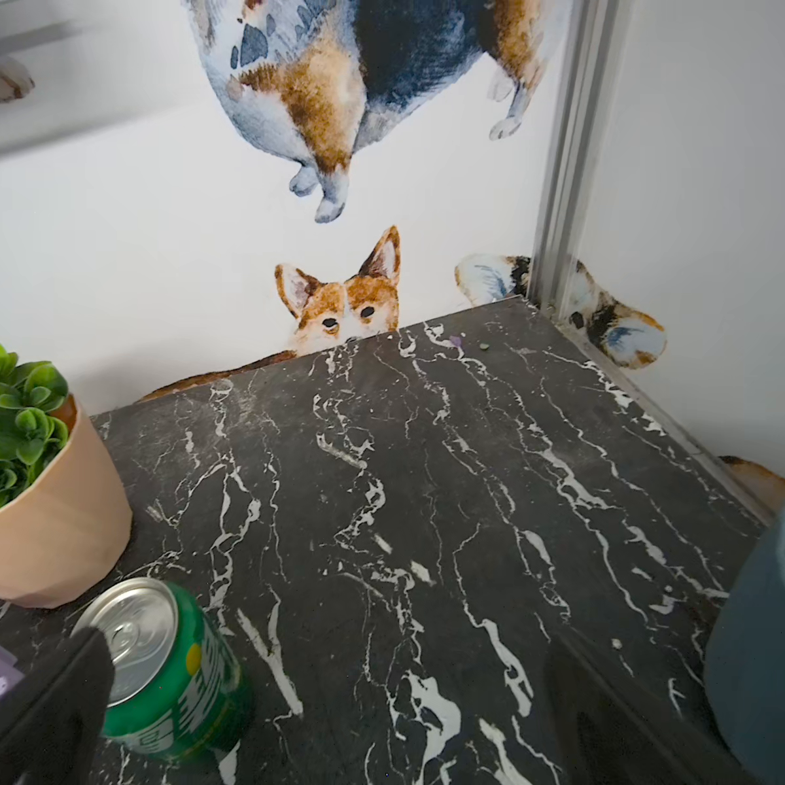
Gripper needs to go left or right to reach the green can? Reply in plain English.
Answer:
Looks like left.
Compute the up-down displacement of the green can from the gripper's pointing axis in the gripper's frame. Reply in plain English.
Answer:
12.3 cm down.
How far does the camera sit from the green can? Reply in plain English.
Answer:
The green can sits about 20.4 cm away.
